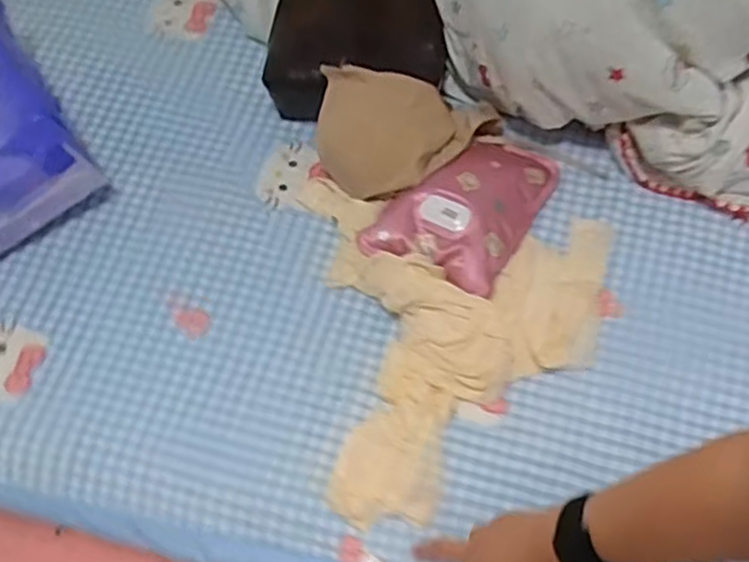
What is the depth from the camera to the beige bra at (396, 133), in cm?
90.2
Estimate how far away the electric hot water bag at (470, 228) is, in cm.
87.8
